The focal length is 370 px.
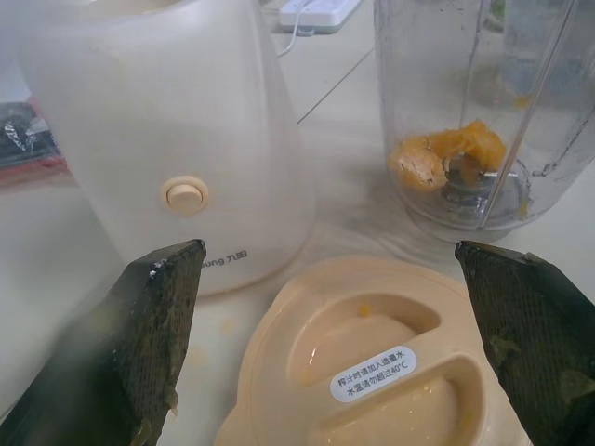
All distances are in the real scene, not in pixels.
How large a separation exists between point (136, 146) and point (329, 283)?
0.11 meters

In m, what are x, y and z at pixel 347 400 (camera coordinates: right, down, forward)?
(0.021, 0.073, 0.149)

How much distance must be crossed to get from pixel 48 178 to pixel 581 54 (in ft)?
1.29

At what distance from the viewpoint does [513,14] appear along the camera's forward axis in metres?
0.12

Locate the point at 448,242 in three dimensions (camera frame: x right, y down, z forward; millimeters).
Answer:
(94, 12, 224)

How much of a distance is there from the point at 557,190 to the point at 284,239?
5.70 inches

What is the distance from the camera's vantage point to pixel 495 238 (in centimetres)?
21.5

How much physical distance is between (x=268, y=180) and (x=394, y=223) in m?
0.10

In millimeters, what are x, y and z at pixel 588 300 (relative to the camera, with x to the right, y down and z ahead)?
(51, 14, 63)

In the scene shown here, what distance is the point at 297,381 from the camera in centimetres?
16.1

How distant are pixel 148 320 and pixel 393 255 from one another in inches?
7.00

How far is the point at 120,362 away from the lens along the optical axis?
56 millimetres

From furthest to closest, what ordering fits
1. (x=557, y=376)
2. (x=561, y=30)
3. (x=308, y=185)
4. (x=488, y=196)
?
(x=308, y=185) → (x=488, y=196) → (x=561, y=30) → (x=557, y=376)

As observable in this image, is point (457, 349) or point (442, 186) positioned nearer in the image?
point (457, 349)

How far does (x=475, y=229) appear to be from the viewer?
0.21 m

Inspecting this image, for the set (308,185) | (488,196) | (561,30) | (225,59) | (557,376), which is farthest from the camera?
(308,185)

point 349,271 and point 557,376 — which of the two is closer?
point 557,376

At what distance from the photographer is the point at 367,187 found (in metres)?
0.27

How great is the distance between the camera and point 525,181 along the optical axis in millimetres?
171

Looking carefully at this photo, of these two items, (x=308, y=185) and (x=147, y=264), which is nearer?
(x=147, y=264)

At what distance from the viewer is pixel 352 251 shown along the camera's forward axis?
0.744 ft

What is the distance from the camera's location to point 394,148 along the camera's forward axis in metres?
0.21

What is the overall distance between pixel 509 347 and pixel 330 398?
0.311 feet
